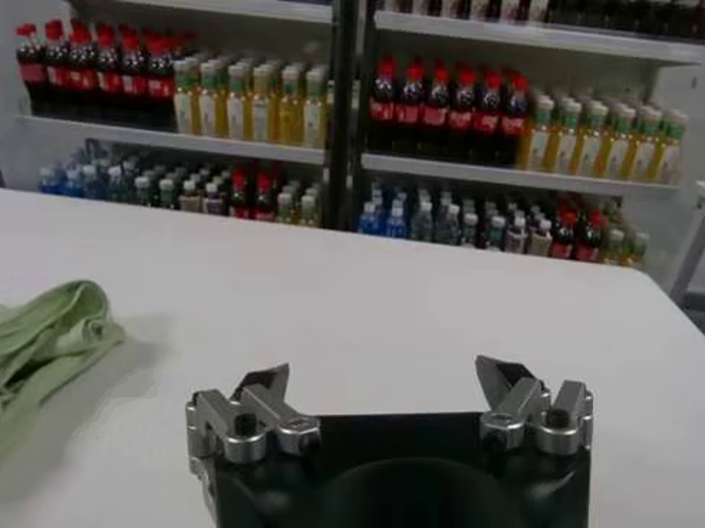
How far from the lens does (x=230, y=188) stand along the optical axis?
57.97 inches

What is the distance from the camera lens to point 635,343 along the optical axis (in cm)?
48.3

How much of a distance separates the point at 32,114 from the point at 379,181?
104.0 centimetres

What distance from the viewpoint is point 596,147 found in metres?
1.277

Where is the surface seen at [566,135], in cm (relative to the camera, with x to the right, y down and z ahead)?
(58.7, -35.2, 127.4)

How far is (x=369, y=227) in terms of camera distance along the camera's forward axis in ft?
4.630

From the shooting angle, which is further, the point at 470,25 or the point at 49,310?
the point at 470,25

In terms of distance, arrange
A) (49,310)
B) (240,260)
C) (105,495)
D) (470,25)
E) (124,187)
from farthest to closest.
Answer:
(124,187), (470,25), (240,260), (49,310), (105,495)

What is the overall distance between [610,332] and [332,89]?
915 millimetres

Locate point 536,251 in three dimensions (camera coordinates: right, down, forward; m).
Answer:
(0.551, -0.037, 1.396)

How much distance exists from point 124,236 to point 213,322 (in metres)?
0.226

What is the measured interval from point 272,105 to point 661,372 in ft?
3.823

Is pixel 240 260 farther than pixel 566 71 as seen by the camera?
No

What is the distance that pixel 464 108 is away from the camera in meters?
1.282

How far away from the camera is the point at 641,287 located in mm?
594

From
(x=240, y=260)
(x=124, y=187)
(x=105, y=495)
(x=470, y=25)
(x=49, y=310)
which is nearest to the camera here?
(x=105, y=495)

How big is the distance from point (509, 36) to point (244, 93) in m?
0.716

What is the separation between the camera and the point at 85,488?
0.302m

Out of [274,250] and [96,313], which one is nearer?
[96,313]

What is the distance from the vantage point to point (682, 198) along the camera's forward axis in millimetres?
1275

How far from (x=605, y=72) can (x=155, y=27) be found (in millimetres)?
1461

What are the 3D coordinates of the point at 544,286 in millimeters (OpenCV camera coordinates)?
(240, 28, 580)

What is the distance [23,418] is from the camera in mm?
344
